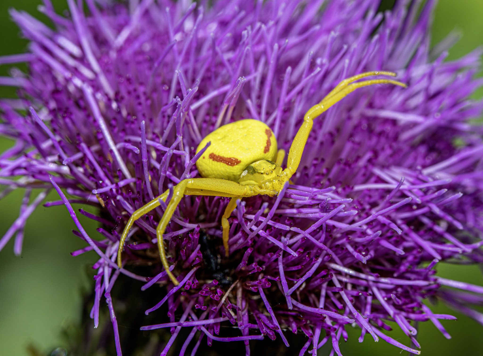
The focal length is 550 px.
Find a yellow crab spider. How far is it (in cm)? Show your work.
Location: (245, 164)
Edge pixels: (117, 253), (386, 71)
Size in pixels = √((386 - 117)² + (253 - 71)²) = 325 px
True size ≈ 2.4 cm
Depth = focal length · true size / size in pixels = 550 · 2.4 / 325 = 4.1 cm
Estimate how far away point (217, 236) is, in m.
0.043
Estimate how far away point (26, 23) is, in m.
0.056
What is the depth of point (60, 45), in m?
0.056
